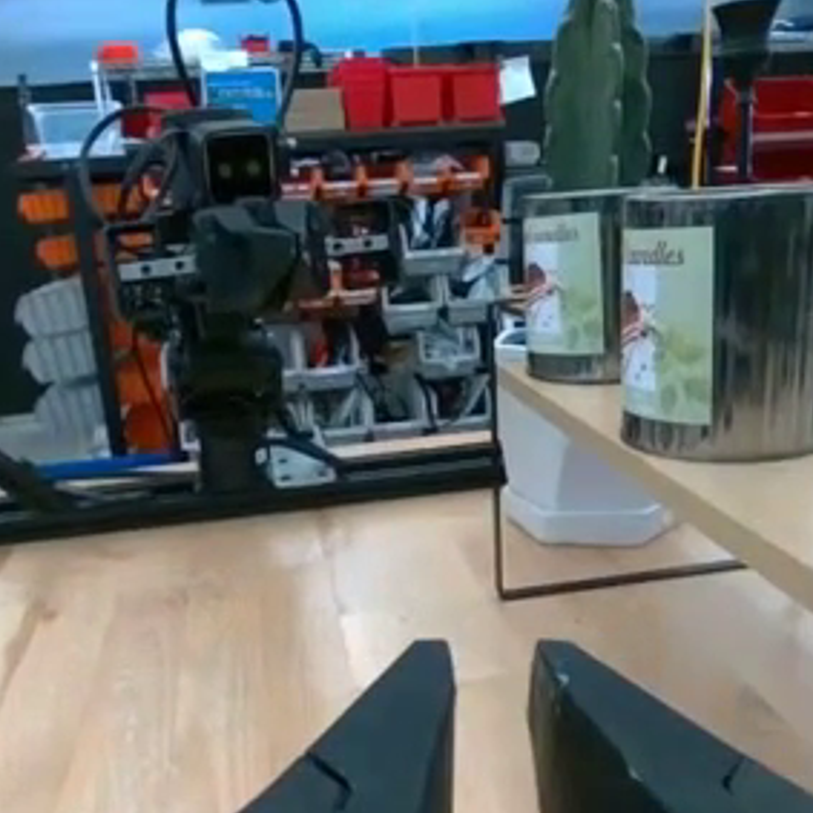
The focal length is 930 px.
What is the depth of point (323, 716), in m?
0.465
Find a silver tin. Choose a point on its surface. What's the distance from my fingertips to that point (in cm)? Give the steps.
Where the fingertips would meet: at (486, 680), depth ≈ 10.9 cm
Silver tin: at (782, 222), depth ≈ 29.8 cm
Ahead = object depth − fingertip depth = 29.8 − 10.9 = 18.9 cm
Right of the fingertips ≈ 11.4 cm
Down from the fingertips ≈ -11.5 cm
Total distance = √(ahead² + right² + down²) = √(18.9² + 11.4² + (-11.5)²) = 24.9 cm
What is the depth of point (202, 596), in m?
0.618
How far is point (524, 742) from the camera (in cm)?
43.1
